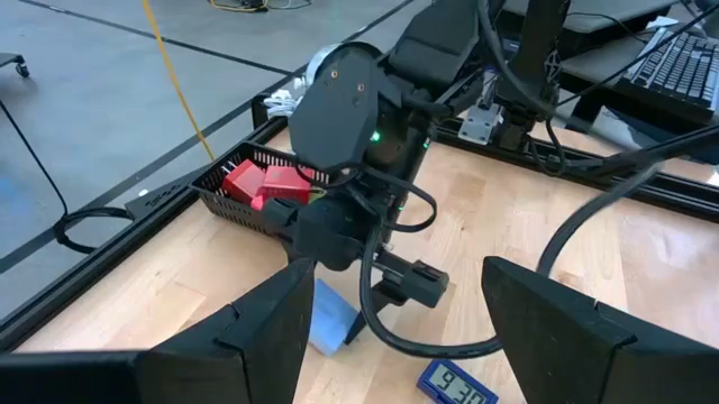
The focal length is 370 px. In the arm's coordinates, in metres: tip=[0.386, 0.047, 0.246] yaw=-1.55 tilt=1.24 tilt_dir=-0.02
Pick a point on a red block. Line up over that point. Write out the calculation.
Red block: at (243, 181)
Where the gripper would land: below the image
Gap right in the image ≈ -0.140 m
Gap up in the image ≈ 0.302 m
Image right, in the arm's axes = (cos(yaw), sin(yaw)) = (cos(-1.55), sin(-1.55)) = (0.021, -1.000)
Image up, in the arm's axes = (-sin(yaw), cos(yaw)) = (1.000, 0.021)
Move = gap right × image right + gap up × image up = -0.140 × (0.021, -1.000) + 0.302 × (1.000, 0.021) = (0.299, 0.146) m
Goal = tip + move = (0.386, 0.047) + (0.299, 0.146) = (0.685, 0.193) m
Length of the move = √(0.299² + 0.146²) = 0.333 m
Lined up to begin with (within 0.02 m)? 0.333 ≥ 0.02, so no
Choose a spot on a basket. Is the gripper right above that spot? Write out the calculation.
Basket: at (230, 209)
Where the gripper would land: below the image
Gap right in the image ≈ -0.144 m
Gap up in the image ≈ 0.256 m
Image right, in the arm's axes = (cos(yaw), sin(yaw)) = (cos(-1.55), sin(-1.55)) = (0.021, -1.000)
Image up, in the arm's axes = (-sin(yaw), cos(yaw)) = (1.000, 0.021)
Move = gap right × image right + gap up × image up = -0.144 × (0.021, -1.000) + 0.256 × (1.000, 0.021) = (0.253, 0.149) m
Goal = tip + move = (0.386, 0.047) + (0.253, 0.149) = (0.639, 0.196) m
Length of the move = √(0.253² + 0.149²) = 0.294 m
Lined up (within 0.02 m)? 0.294 ≥ 0.02, so no
